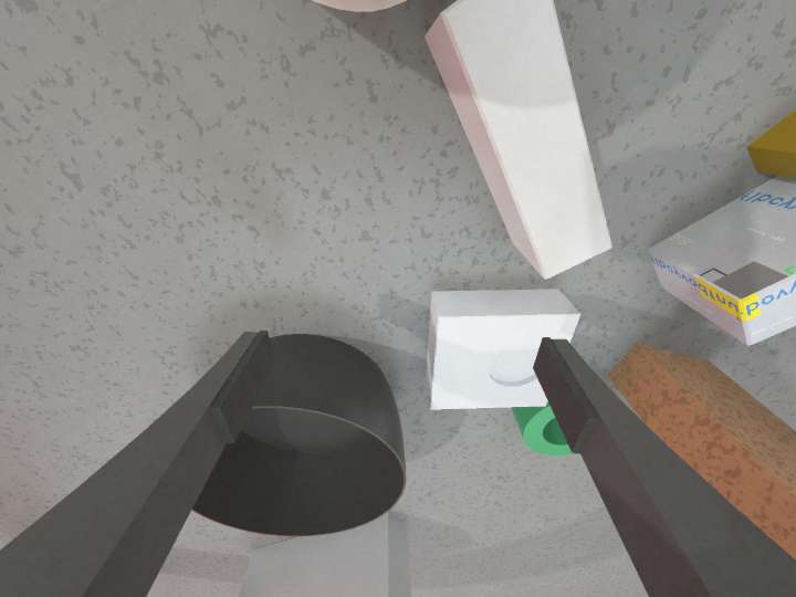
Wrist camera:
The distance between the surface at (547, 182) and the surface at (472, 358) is 0.082 meters.
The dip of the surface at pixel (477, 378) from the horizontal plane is 0 degrees.
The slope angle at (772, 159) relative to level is 90 degrees.
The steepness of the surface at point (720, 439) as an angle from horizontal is 90 degrees.
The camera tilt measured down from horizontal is 57 degrees.
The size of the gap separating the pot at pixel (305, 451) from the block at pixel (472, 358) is 0.016 meters.
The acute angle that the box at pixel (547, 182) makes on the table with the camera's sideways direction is 59 degrees.
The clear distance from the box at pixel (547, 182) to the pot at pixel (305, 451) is 0.086 meters.
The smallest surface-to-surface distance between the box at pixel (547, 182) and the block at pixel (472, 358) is 0.024 meters.
